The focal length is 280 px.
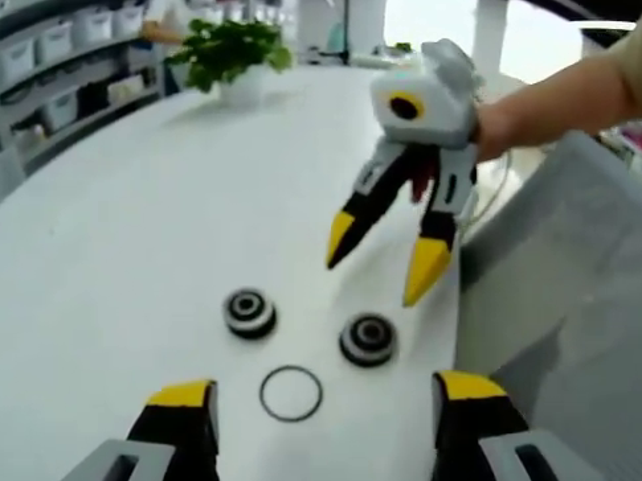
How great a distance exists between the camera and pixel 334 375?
0.620 feet

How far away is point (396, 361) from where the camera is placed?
19.7 cm

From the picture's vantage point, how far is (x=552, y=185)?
19.5 centimetres

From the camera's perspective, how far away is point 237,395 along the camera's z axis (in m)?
0.174

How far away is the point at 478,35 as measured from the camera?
3.267 metres

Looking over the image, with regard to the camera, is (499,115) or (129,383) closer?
(129,383)

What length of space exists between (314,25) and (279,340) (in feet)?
17.432

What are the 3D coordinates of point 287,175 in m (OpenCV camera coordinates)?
(-0.049, -0.097, 0.408)

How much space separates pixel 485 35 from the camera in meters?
3.215

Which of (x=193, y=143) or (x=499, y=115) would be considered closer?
(x=499, y=115)

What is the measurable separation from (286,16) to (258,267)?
14.333 feet

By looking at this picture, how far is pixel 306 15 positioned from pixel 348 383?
544.8cm

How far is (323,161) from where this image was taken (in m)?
0.444

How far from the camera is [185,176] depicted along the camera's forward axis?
418 millimetres

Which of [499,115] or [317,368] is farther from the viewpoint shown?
[499,115]

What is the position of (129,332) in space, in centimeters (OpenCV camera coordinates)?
(-17.6, 8.2, 20.4)

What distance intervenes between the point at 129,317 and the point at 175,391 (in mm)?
180
